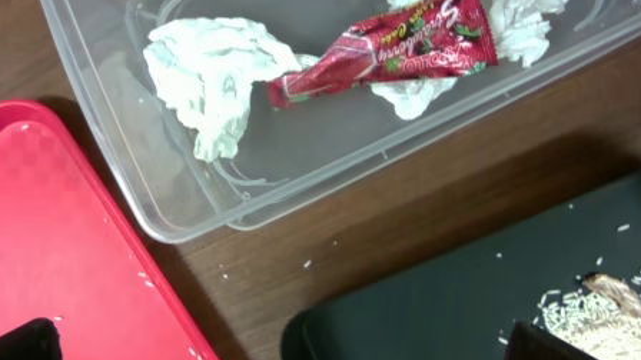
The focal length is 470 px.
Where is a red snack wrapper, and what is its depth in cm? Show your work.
Location: (427, 40)
Endpoints: (270, 91), (486, 19)
Span in the image = sqrt((486 - 270)^2 + (91 - 19)^2) = 228 px
Real span ≈ 13.2 cm
Distance = focal length * real span / span in the image = 470 * 13.2 / 228 = 27.2 cm
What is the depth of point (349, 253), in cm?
30.6
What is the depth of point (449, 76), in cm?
27.1
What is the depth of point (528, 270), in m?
0.287
